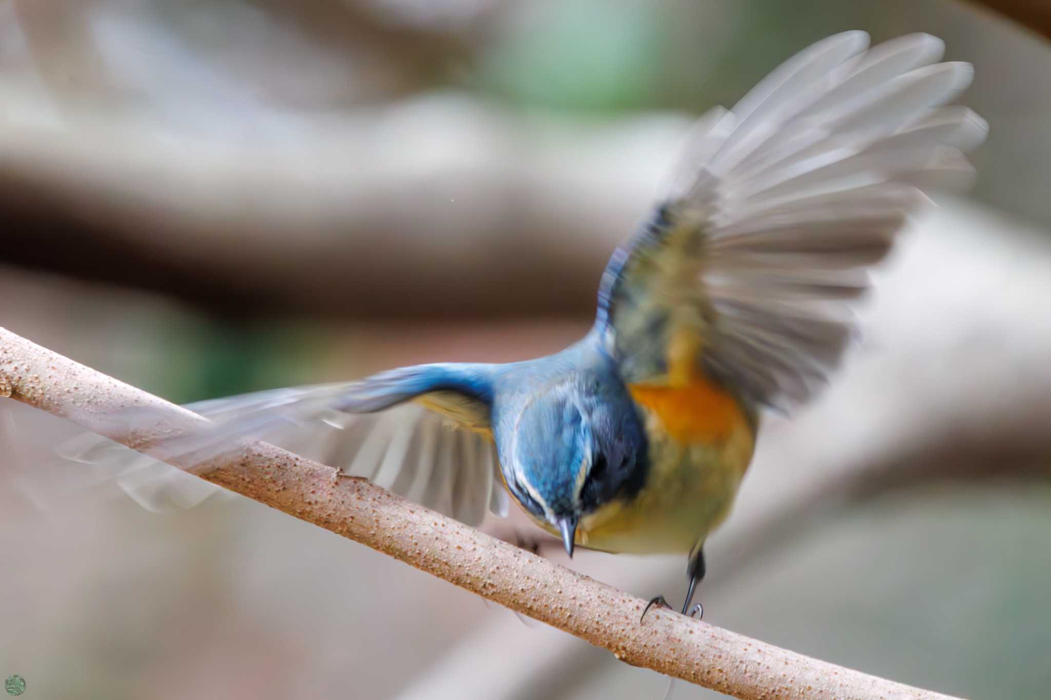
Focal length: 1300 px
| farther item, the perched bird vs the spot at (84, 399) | perched bird |
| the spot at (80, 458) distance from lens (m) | 0.221 |
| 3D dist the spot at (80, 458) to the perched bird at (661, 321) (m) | 0.106 |
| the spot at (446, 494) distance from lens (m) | 0.290 |
